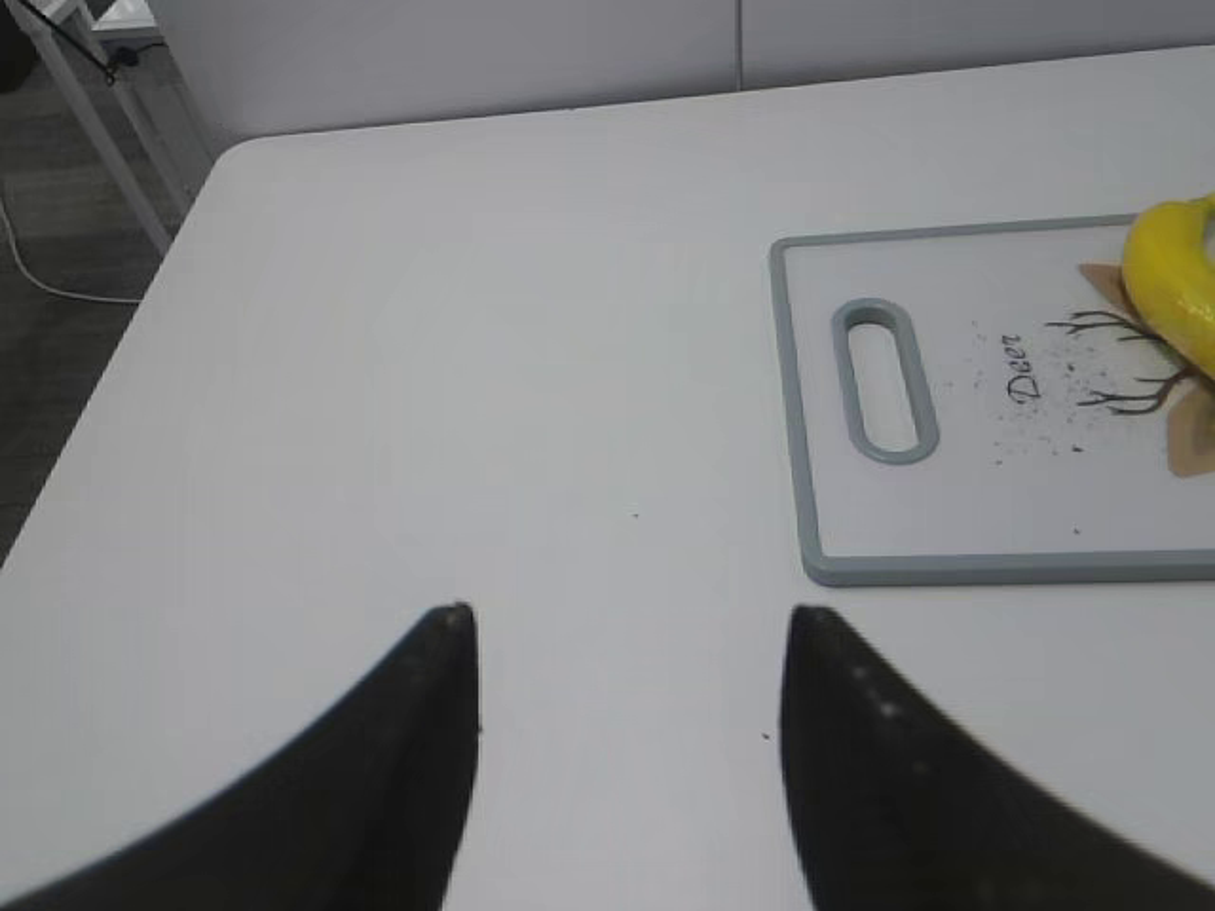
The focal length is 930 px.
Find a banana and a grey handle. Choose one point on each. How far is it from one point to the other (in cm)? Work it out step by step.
Banana: pixel (1166, 264), depth: about 43.4 cm
Grey handle: pixel (862, 312), depth: about 49.3 cm
Gap across the image: about 12.4 cm
Depth gap = 49.3 - 43.4 = 5.9 cm
Total distance = sqrt(gap across the image^2 + depth gap^2) = sqrt(12.4^2 + 5.9^2) = 13.7 cm
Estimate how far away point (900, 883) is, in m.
0.079
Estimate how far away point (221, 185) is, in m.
0.669
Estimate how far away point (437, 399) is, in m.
0.495
